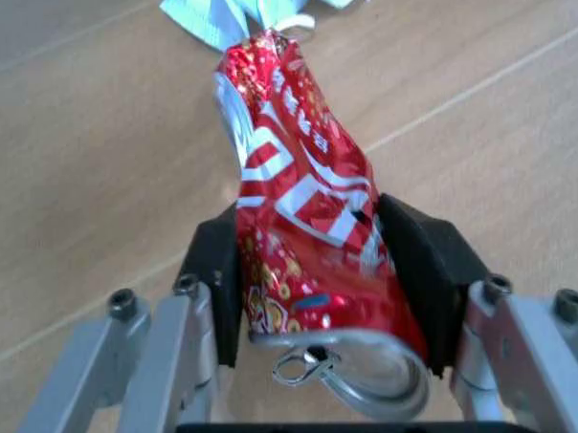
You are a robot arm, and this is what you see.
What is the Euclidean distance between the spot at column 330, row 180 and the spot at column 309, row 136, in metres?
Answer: around 0.018 m
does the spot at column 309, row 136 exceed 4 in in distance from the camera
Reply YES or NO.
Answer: YES
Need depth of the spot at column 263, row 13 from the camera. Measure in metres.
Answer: around 0.185 m
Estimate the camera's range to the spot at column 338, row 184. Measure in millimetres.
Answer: around 125 mm
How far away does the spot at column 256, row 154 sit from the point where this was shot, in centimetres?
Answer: around 12.5 cm
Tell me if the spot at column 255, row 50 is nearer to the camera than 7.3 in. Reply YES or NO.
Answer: YES
